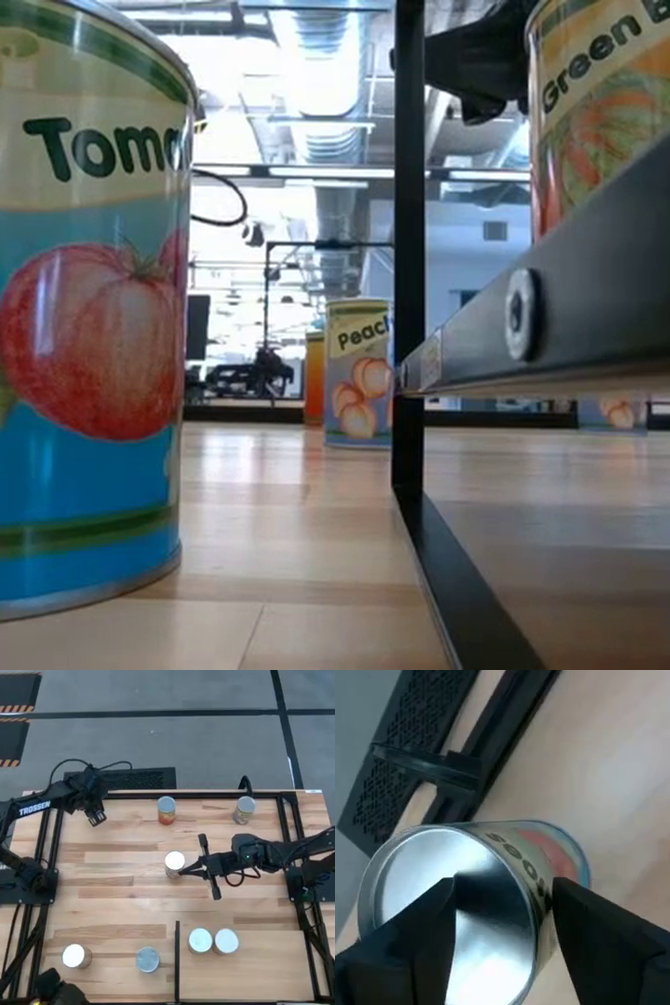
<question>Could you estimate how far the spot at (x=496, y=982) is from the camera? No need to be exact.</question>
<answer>roughly 101 mm</answer>
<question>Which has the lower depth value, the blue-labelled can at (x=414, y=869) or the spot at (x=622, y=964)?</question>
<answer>the spot at (x=622, y=964)</answer>
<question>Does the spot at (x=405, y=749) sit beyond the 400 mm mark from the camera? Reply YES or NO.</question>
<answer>NO</answer>
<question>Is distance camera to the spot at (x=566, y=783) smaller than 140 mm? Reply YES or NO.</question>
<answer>NO</answer>
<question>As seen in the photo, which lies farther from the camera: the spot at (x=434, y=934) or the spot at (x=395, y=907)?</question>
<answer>the spot at (x=395, y=907)</answer>
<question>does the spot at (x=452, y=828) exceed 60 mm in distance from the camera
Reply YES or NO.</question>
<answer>YES</answer>
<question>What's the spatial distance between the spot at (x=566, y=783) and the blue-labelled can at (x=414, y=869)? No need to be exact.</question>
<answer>roughly 105 mm</answer>
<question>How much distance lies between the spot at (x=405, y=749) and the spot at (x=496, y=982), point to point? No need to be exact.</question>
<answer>roughly 131 mm</answer>
